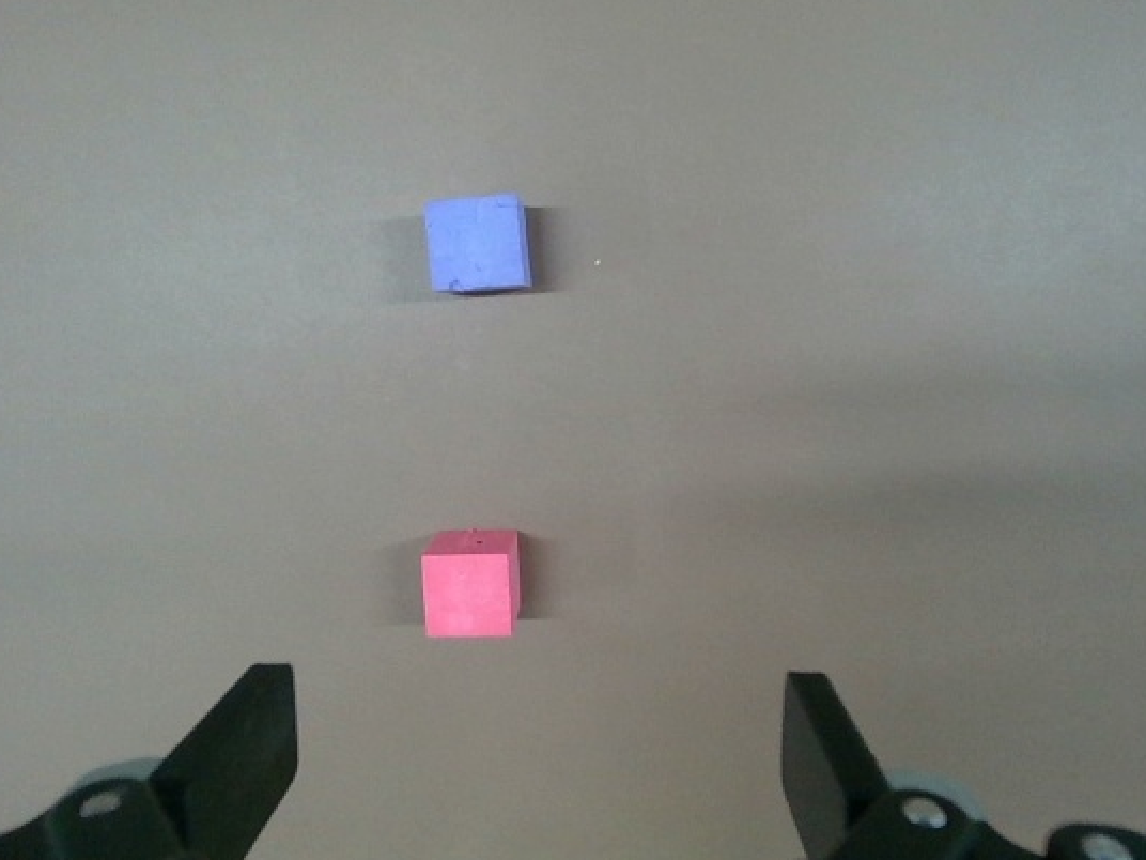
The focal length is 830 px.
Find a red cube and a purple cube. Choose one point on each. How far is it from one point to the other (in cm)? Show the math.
Red cube: at (471, 587), depth ~ 56.8 cm
Purple cube: at (479, 244), depth ~ 54.0 cm
Gap across the image ~ 22.9 cm
Depth gap = 56.8 - 54.0 = 2.8 cm
Total distance = sqrt(gap across the image**2 + depth gap**2) = sqrt(22.9**2 + 2.8**2) = 23.1 cm
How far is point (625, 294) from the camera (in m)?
0.601
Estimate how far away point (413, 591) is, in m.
0.627
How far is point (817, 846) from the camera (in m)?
0.129
